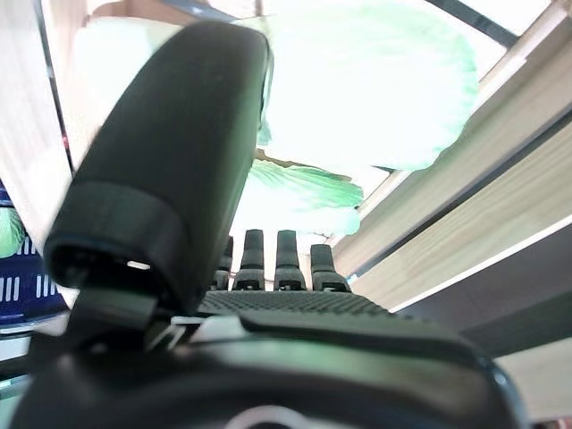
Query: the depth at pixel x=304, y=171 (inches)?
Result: 11.5
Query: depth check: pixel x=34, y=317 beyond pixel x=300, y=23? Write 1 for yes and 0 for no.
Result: 1
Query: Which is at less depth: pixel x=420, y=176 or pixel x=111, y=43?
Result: pixel x=111, y=43
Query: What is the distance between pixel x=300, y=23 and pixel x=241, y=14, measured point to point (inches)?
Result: 1.8
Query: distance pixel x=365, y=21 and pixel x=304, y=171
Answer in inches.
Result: 5.4
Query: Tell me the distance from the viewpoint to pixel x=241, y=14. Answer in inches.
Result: 8.0
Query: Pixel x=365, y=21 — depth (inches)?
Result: 7.5
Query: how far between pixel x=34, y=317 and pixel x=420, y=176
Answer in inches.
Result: 33.5
